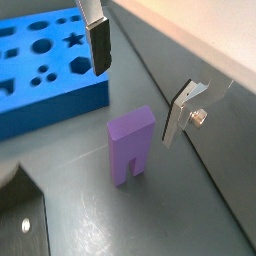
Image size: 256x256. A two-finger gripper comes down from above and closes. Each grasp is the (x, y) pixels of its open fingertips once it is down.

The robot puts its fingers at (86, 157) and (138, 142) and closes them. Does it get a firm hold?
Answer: No

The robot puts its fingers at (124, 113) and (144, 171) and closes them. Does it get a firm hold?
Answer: Yes

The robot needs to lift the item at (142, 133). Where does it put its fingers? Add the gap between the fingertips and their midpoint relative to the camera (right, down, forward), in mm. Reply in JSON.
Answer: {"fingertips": [[99, 161], [159, 128]], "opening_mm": 85, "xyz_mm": [8, 15, 195]}

